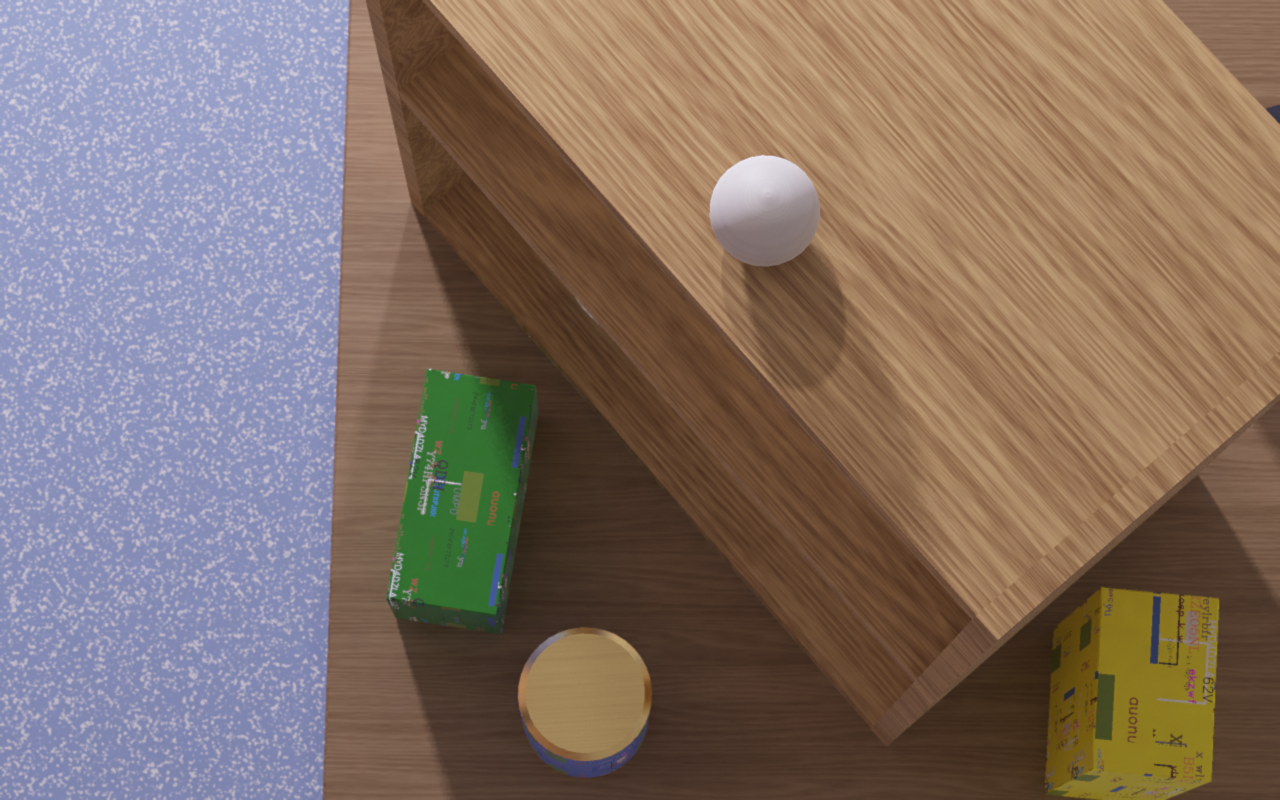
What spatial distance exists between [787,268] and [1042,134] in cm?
13.1

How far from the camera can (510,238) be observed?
5.417 feet

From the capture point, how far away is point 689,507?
1.615 m

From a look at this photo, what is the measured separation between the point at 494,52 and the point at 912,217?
0.201m

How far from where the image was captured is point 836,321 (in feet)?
3.898

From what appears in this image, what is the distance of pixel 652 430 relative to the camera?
5.333 feet

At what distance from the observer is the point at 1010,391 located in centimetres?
118.2

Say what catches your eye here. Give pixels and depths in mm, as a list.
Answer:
- box (463, 501): 1552 mm
- ball (764, 211): 1150 mm

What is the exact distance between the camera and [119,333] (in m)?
2.294

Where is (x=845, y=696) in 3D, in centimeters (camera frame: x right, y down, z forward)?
(12.1, 17.5, 159.9)

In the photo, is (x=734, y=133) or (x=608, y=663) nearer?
(x=734, y=133)

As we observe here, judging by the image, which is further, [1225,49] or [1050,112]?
[1225,49]

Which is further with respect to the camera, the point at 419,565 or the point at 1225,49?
the point at 1225,49

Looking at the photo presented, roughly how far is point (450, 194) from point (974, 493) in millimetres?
575

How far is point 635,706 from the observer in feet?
4.894

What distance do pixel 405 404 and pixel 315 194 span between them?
0.720 metres

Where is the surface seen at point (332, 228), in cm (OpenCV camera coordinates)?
(-26.3, -14.7, 231.8)

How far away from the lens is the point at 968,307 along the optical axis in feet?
3.905
